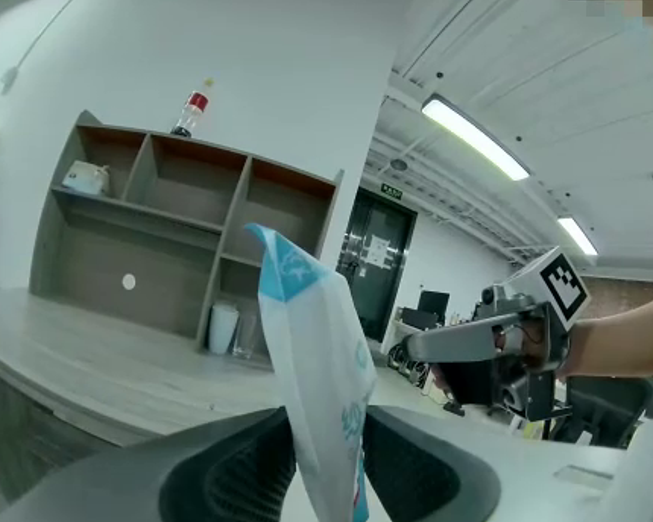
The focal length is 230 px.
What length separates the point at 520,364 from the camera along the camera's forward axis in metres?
0.167

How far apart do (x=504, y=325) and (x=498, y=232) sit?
15.520 ft

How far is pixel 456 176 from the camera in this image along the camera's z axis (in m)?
2.791

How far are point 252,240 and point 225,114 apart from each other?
0.452 meters

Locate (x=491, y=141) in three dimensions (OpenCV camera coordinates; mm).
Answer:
(1318, -1016, 1559)

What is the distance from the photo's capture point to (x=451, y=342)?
0.170 metres

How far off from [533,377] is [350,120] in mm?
918

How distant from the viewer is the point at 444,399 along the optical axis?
219.4 cm

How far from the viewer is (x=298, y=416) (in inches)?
2.90

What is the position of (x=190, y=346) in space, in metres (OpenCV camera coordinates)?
(-0.388, 0.233, 0.562)

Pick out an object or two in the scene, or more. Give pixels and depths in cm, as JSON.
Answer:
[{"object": "packet", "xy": [316, 384], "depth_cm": 7.6}]

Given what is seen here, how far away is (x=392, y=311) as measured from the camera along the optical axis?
362.1 centimetres

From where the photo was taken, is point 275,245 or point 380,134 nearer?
point 275,245

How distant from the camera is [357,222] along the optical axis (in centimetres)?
370.2

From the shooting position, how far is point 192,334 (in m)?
0.637

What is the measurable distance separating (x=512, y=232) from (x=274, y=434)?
4662mm

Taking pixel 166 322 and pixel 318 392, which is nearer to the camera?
pixel 318 392

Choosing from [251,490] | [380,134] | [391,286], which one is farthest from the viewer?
[391,286]
